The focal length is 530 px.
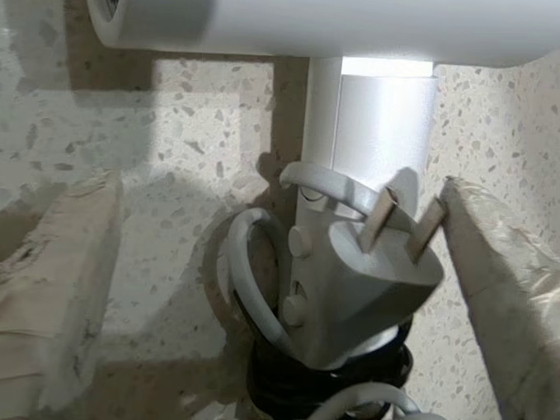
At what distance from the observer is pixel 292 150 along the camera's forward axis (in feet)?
0.90

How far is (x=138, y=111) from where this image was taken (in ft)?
0.80

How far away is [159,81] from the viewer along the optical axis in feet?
0.80

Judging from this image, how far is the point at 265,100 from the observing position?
26.5 cm

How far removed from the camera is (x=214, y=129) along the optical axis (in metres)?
0.26

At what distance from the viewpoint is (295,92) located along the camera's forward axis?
26.8cm

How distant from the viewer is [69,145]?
23.4 cm

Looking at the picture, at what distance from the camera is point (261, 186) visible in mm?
273
